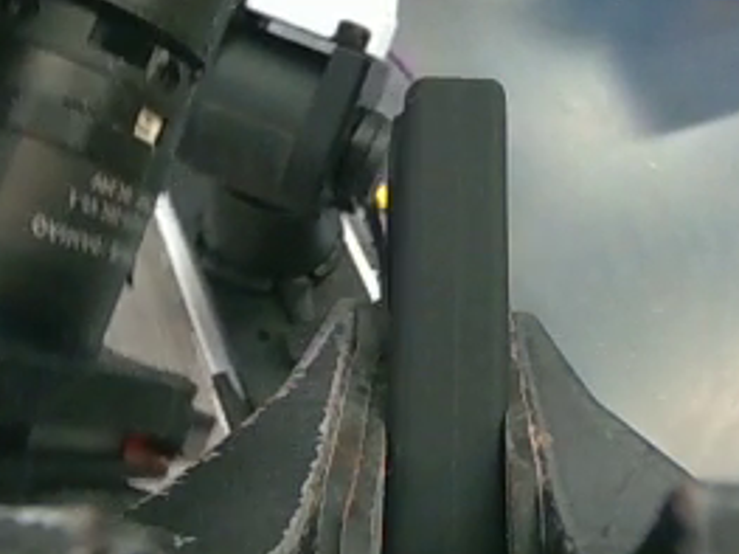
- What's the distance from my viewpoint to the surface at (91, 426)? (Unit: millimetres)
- 185 mm
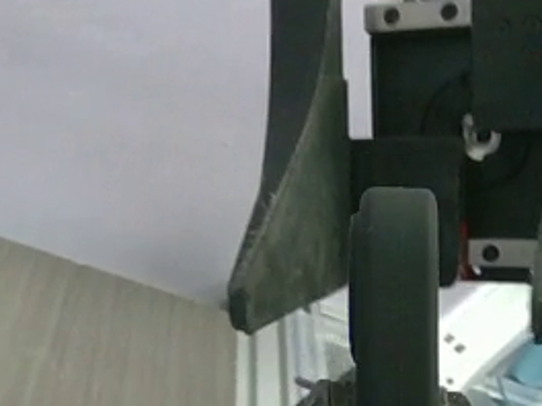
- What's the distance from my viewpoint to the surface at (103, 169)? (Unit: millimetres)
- 752 mm
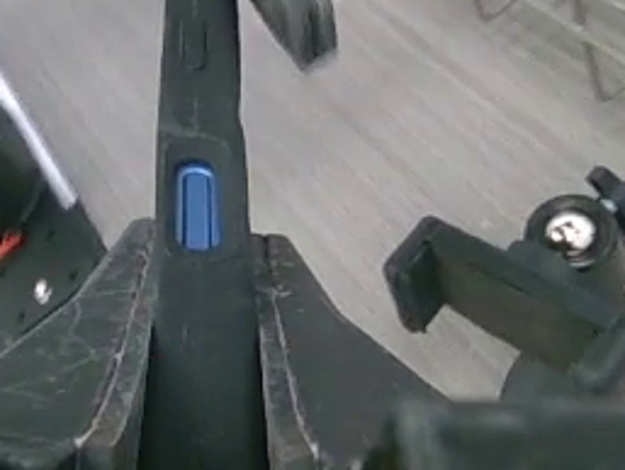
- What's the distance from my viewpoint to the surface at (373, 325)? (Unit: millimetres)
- 497 mm
